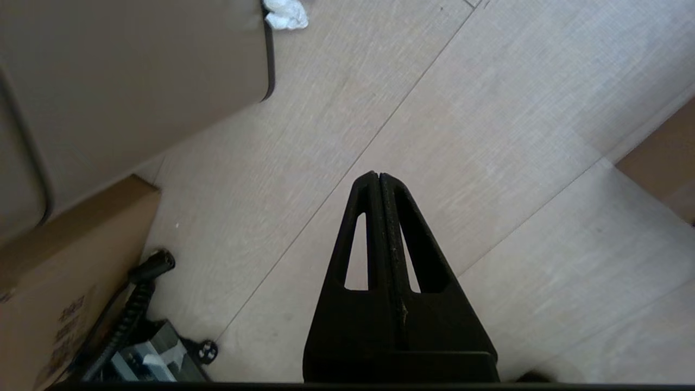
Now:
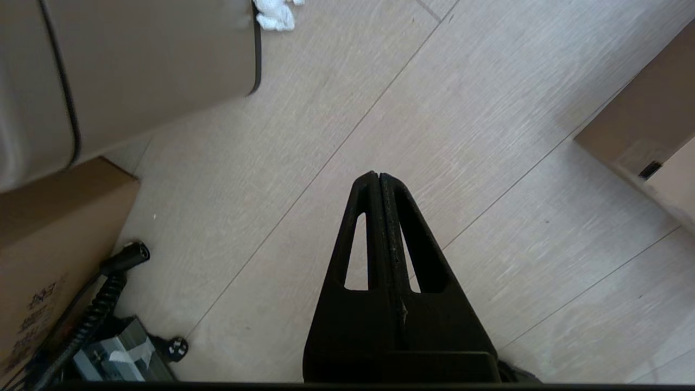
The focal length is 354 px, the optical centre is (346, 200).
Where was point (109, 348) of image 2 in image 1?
[142, 352]
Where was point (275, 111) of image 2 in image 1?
[291, 117]
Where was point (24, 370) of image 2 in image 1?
[66, 372]
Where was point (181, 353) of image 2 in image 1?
[211, 356]
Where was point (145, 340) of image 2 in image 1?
[177, 343]
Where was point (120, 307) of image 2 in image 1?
[151, 311]
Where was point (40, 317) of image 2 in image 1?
[75, 326]
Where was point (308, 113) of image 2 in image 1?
[326, 117]
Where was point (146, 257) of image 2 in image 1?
[172, 265]
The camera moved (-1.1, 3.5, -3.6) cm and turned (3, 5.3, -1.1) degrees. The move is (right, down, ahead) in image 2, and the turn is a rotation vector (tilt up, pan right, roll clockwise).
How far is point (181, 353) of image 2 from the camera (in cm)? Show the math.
Match in image 1: (211, 356)
Lens distortion: small
Corrected for the turn = (211, 356) rotated by (-3, -5.3, 1.1) degrees = (164, 383)
Shift in y = 383 - 353 = 30 px
Pixels from centre = 383 - 200 = 183 px
Depth = (focal length * move down - pixels from centre * move ahead) / shift = (354 * 3.5 - 183 * (-3.6)) / 30 = (1239 - (-658.8)) / 30 = 1897.8 / 30 = 63.3 cm
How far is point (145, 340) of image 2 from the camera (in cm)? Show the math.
Match in image 1: (177, 343)
Lens distortion: small
Corrected for the turn = (177, 343) rotated by (-3, -5.3, 1.1) degrees = (127, 369)
Shift in y = 369 - 340 = 29 px
Pixels from centre = 369 - 200 = 169 px
Depth = (focal length * move down - pixels from centre * move ahead) / shift = (354 * 3.5 - 169 * (-3.6)) / 29 = (1239 - (-608.4)) / 29 = 1847.4 / 29 = 63.7 cm
